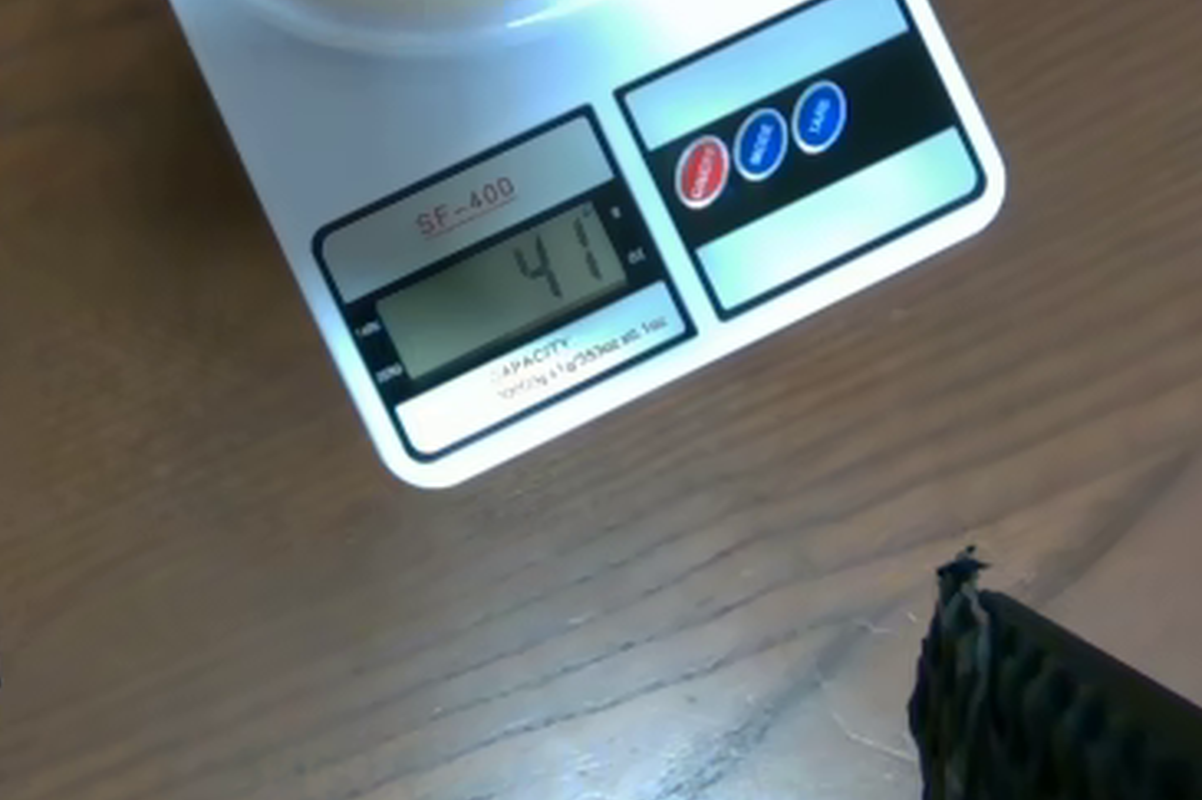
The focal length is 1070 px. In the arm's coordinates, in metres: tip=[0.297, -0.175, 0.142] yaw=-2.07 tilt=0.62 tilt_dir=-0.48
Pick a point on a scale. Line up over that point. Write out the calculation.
Scale: pixel (844, 255)
Going straight down, the gripper lands at: (460, 529)
Error right in the image ≈ 0.083 m
Error up in the image ≈ 0.060 m
Image right, in the arm's axes = (cos(yaw), sin(yaw)) = (cos(-2.07), sin(-2.07)) = (-0.479, -0.878)
Image up, in the arm's axes = (-sin(yaw), cos(yaw)) = (0.878, -0.479)
Move = error right * image right + error up * image up = 0.083 * (-0.479, -0.878) + 0.060 * (0.878, -0.479) = (0.013, -0.102) m
New position = tip + move = (0.297, -0.175) + (0.013, -0.102) = (0.310, -0.277) m
Length of the move = sqrt(0.013^2 + (-0.102)^2) = 0.103 m
Lined up before moving (within 0.02 m)? 0.103 >= 0.02, so no
